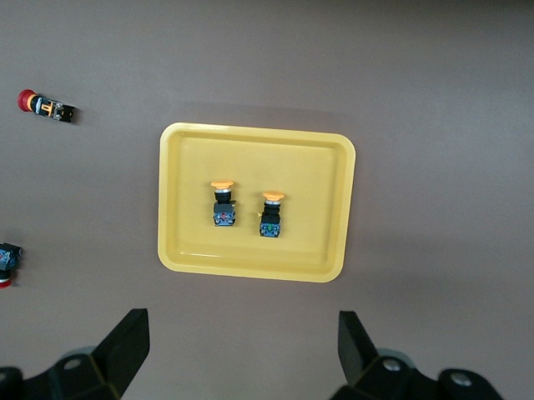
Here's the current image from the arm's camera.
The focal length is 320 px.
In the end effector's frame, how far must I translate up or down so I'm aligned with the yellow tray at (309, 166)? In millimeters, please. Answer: It's 74 millimeters up in the gripper's frame.
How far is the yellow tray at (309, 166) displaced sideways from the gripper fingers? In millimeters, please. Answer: 87 millimeters to the right, roughly.
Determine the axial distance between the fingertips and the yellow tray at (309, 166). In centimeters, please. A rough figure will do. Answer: 43 centimeters from the fingertips.
